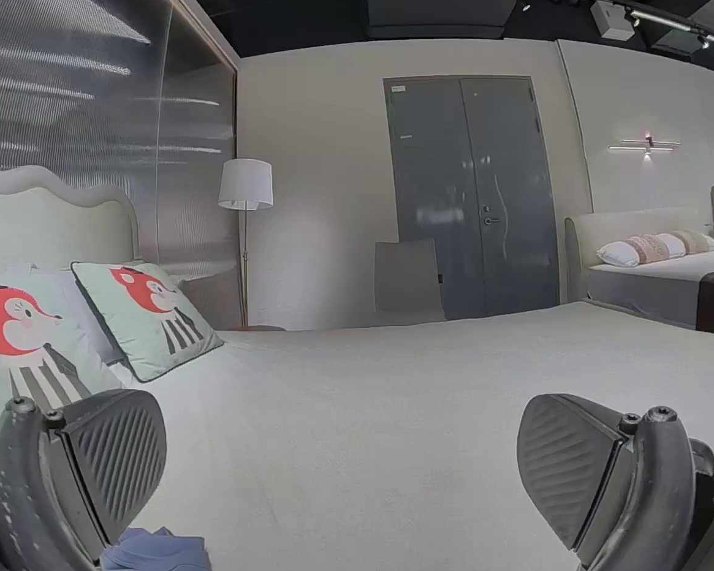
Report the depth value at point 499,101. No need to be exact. 270 cm
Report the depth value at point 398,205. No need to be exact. 283 cm
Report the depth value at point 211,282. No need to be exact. 236 cm
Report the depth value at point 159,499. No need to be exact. 36 cm
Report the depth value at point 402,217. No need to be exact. 284 cm
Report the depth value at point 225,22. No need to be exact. 272 cm
